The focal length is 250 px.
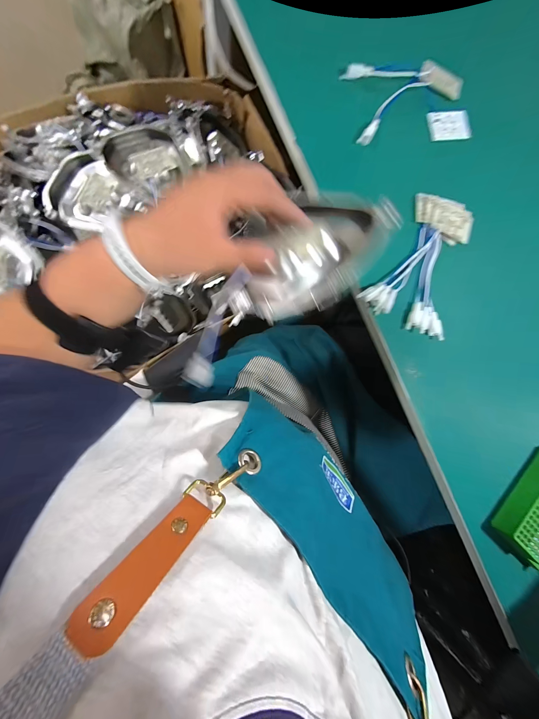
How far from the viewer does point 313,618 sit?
0.524 feet

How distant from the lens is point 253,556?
0.505 ft

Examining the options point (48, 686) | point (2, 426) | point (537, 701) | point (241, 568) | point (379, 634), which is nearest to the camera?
point (48, 686)

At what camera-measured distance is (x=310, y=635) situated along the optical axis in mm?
141

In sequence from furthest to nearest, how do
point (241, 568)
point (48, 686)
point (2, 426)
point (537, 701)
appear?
point (537, 701) > point (2, 426) > point (241, 568) > point (48, 686)

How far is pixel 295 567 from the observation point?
0.574 feet

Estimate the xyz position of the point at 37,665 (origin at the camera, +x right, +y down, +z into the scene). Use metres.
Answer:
(-0.079, 0.105, 0.085)

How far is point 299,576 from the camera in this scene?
17.4 centimetres

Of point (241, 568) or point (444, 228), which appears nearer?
point (241, 568)

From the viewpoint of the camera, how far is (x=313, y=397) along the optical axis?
1.584ft

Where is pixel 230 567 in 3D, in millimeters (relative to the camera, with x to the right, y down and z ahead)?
(-22, 115, 137)

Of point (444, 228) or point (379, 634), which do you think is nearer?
point (379, 634)

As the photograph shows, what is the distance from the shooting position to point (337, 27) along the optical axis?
1.899 ft

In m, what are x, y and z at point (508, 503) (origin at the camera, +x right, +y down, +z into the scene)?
(0.313, 0.188, 0.326)

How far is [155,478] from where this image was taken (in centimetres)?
17.2

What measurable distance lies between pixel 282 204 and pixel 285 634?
0.908ft

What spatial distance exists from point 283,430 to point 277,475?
5.7cm

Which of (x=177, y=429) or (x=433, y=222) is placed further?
(x=433, y=222)

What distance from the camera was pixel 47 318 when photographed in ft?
0.67

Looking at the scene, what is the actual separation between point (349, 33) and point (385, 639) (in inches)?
41.47

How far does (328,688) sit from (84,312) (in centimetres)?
29.6

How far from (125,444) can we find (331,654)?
0.19 metres

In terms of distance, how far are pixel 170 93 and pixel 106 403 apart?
0.71 meters
